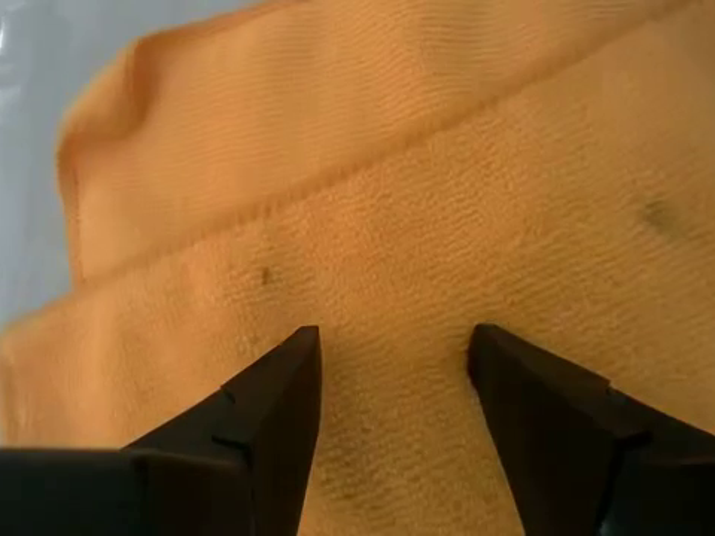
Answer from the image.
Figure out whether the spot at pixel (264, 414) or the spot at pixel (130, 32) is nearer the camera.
spot at pixel (264, 414)

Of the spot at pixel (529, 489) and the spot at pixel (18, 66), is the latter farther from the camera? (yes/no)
Yes.

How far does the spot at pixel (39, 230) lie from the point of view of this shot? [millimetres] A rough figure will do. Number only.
136

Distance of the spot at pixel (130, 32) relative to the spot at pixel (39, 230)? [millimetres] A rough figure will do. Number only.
64

